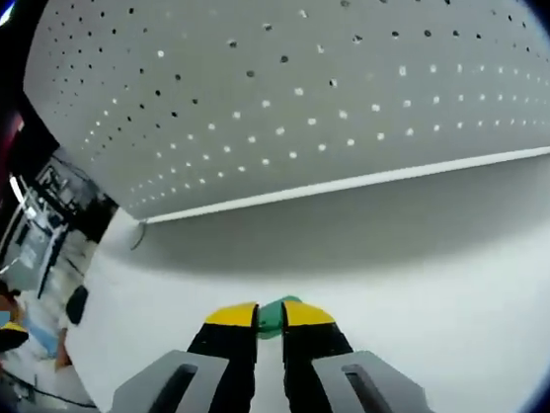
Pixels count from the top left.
In three-dimensional space, how far apart are point x=261, y=345 and point x=380, y=104 in inches?
About 7.7 inches.
In terms of distance from the camera, does point x=160, y=291 exceed point x=261, y=345? True or false?
true
Tell me the distance from the viewpoint to point x=114, y=294. In inches, please.
9.7 inches or so.
Determine the additional camera distance of point x=191, y=307 over point x=261, y=118. In inches, please.
Estimated 1.1 inches.
Estimate the real-world distance between point x=160, y=291 and point x=417, y=105. In inches, please.
Around 12.4 inches, point to point.
